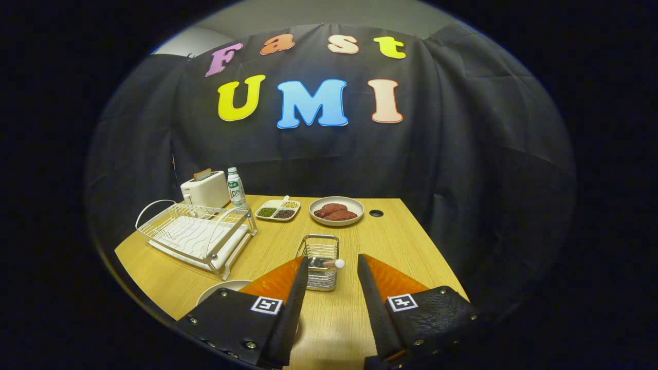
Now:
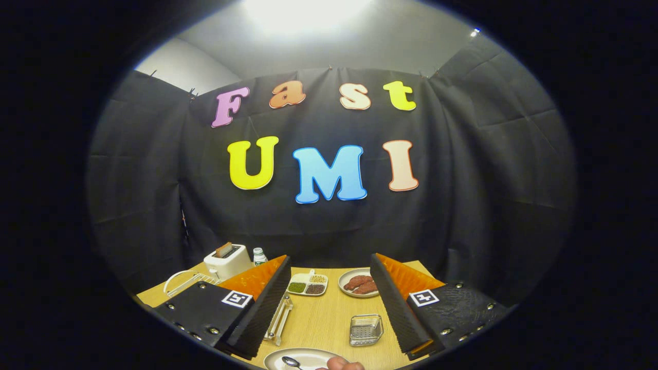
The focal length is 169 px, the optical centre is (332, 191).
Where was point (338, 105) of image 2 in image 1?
[326, 49]
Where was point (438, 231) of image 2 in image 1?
[424, 173]
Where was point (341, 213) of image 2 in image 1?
[321, 139]
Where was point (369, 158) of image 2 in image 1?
[352, 91]
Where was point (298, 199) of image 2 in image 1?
[279, 124]
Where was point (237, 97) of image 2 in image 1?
[231, 51]
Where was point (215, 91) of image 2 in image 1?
[211, 51]
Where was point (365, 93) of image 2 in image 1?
[354, 42]
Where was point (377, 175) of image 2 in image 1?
[360, 106]
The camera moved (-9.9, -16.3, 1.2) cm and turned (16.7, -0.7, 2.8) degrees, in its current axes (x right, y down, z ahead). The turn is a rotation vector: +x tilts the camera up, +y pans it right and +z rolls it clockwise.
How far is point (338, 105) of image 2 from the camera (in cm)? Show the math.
Same point in image 1: (326, 49)
Lens distortion: too large to triangulate
Estimated depth ≈ 80.9 cm
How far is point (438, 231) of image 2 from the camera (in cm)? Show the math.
Same point in image 1: (424, 173)
Lens distortion: too large to triangulate
Estimated depth ≈ 80.4 cm
